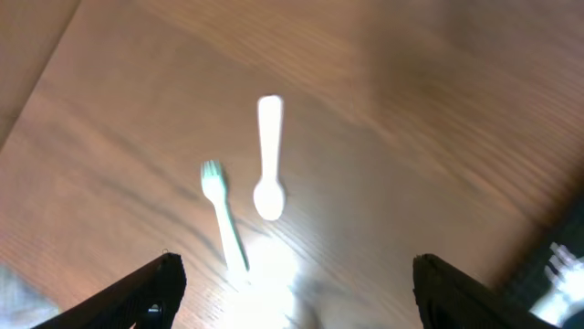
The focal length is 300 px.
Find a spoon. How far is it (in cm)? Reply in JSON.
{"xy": [268, 192], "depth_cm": 38.7}
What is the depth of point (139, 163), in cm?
42.2
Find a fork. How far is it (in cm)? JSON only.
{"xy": [213, 184], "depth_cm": 39.5}
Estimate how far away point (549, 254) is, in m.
0.303
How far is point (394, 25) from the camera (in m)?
0.372
